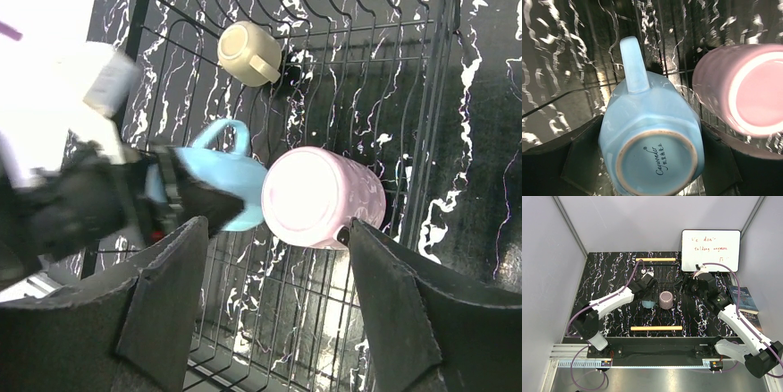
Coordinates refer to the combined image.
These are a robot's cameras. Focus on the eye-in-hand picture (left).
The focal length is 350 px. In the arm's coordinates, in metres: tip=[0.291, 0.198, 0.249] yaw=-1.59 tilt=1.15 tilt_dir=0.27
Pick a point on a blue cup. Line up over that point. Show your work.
Blue cup: at (218, 169)
Spot straight below the gripper: (406, 239)
Offset right in the picture ≈ -0.119 m
Offset up in the picture ≈ 0.060 m
Picture right, in the arm's axes = (cos(yaw), sin(yaw)) = (cos(-1.59), sin(-1.59)) = (-0.019, -1.000)
Picture up, in the arm's axes = (-sin(yaw), cos(yaw)) = (1.000, -0.019)
Move = offset right · picture right + offset up · picture up = -0.119 · (-0.019, -1.000) + 0.060 · (1.000, -0.019) = (0.062, 0.118) m
Goal = tip + move = (0.291, 0.198) + (0.062, 0.118) = (0.353, 0.316) m
Length of the move = √(0.062² + 0.118²) = 0.133 m
Lined up already (within 0.02 m)? 0.133 ≥ 0.02, so no
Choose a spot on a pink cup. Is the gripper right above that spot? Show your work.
Pink cup: at (322, 197)
Spot straight below the gripper: (406, 239)
Offset right in the picture ≈ -0.037 m
Offset up in the picture ≈ 0.031 m
Picture right, in the arm's axes = (cos(yaw), sin(yaw)) = (cos(-1.59), sin(-1.59)) = (-0.019, -1.000)
Picture up, in the arm's axes = (-sin(yaw), cos(yaw)) = (1.000, -0.019)
Move = offset right · picture right + offset up · picture up = -0.037 · (-0.019, -1.000) + 0.031 · (1.000, -0.019) = (0.032, 0.036) m
Goal = tip + move = (0.291, 0.198) + (0.032, 0.036) = (0.323, 0.234) m
Length of the move = √(0.032² + 0.036²) = 0.048 m
Lined up (within 0.02 m)? 0.048 ≥ 0.02, so no
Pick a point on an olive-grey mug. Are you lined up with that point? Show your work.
Olive-grey mug: at (247, 54)
Spot straight below the gripper: (406, 239)
Offset right in the picture ≈ -0.134 m
Offset up in the picture ≈ 0.201 m
Picture right, in the arm's axes = (cos(yaw), sin(yaw)) = (cos(-1.59), sin(-1.59)) = (-0.019, -1.000)
Picture up, in the arm's axes = (-sin(yaw), cos(yaw)) = (1.000, -0.019)
Move = offset right · picture right + offset up · picture up = -0.134 · (-0.019, -1.000) + 0.201 · (1.000, -0.019) = (0.204, 0.130) m
Goal = tip + move = (0.291, 0.198) + (0.204, 0.130) = (0.495, 0.328) m
Length of the move = √(0.204² + 0.130²) = 0.242 m
Lined up (within 0.02 m)? 0.242 ≥ 0.02, so no
